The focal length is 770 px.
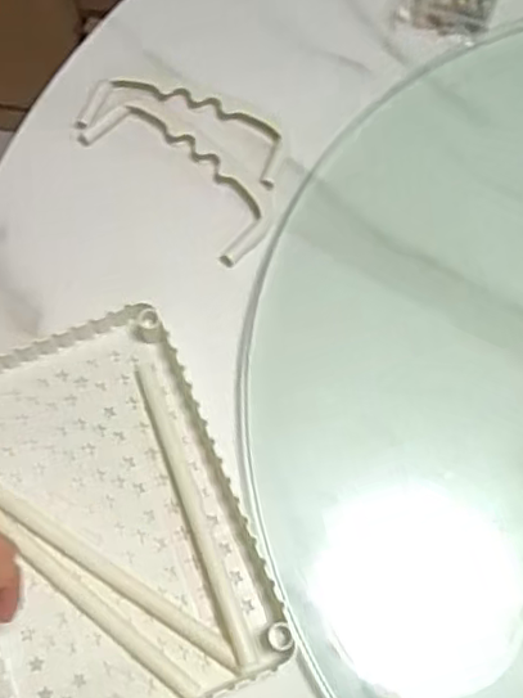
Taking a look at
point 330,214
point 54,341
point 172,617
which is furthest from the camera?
point 330,214

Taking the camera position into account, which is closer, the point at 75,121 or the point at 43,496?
the point at 43,496

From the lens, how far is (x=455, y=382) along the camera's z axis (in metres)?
0.601

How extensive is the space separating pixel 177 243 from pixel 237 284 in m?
0.062

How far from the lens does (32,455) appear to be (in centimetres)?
57.5

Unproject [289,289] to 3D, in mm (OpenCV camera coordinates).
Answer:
(23, -49, 636)

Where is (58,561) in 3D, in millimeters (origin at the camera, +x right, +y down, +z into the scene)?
(-147, 153, 548)

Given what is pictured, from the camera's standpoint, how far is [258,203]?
2.133ft

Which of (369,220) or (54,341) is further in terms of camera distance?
(369,220)

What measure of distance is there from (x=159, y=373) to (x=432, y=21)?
0.428m

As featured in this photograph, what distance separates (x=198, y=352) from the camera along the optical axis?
0.610 metres

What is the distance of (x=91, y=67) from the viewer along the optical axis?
0.707 meters

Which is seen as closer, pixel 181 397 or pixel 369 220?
pixel 181 397

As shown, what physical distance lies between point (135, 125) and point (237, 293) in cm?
19.0

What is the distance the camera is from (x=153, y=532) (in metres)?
0.557

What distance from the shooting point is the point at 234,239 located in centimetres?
64.4

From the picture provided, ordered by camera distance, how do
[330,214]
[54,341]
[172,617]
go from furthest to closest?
[330,214] > [54,341] > [172,617]

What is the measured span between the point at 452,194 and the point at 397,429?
226mm

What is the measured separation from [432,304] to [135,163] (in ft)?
0.928

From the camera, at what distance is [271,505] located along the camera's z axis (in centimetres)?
56.5

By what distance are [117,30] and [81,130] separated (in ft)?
0.417

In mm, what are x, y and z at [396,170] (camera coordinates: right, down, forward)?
(118, -157, 683)

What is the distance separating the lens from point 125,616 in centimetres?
53.7
